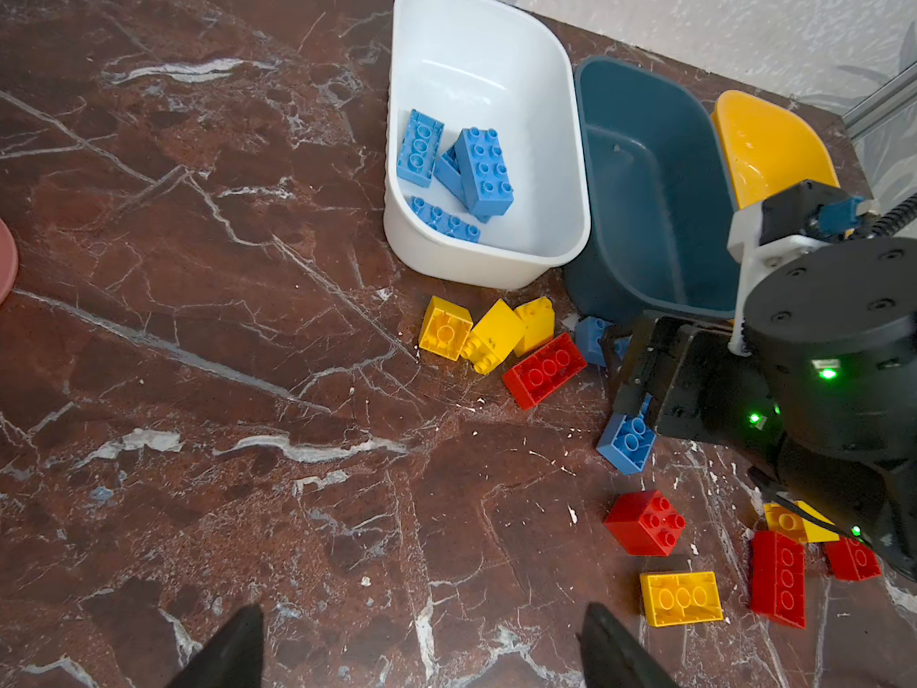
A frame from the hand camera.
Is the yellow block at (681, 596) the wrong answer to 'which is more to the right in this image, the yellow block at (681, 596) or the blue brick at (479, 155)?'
no
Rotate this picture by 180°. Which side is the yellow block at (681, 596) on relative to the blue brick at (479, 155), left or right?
left
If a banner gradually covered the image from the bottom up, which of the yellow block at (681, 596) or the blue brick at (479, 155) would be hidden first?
the yellow block
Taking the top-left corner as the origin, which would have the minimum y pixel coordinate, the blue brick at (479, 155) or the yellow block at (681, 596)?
the blue brick
